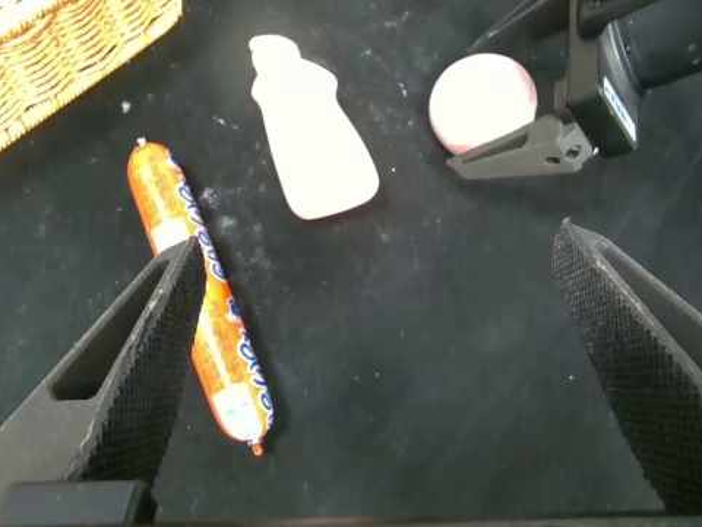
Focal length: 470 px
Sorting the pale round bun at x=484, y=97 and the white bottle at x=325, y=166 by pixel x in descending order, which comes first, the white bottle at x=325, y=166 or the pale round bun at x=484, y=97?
The pale round bun
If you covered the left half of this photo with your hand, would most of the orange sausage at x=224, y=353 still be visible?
No
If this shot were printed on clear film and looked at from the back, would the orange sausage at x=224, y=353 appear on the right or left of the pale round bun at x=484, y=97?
Right
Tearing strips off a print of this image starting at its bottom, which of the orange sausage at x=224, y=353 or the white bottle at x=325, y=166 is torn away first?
The orange sausage
